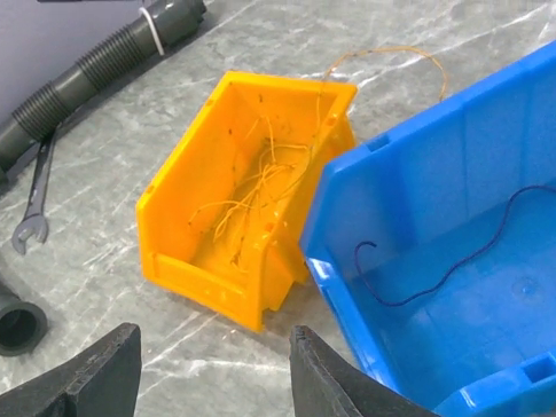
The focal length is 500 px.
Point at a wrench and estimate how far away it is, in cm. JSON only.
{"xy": [32, 226], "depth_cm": 54.5}
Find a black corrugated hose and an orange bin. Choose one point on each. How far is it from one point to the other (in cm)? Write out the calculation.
Black corrugated hose: pixel (6, 317), depth ≈ 44.9 cm
Orange bin: pixel (225, 203), depth ≈ 44.4 cm
Offset across the image ≈ 22.4 cm
Depth offset = 44.9 - 44.4 = 0.5 cm
Distance = √(offset across the image² + depth offset²) = √(22.4² + 0.5²) = 22.4 cm
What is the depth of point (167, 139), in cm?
52.9
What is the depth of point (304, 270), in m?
0.371
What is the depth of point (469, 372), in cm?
30.1
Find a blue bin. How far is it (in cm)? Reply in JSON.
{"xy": [542, 321], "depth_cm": 29.7}
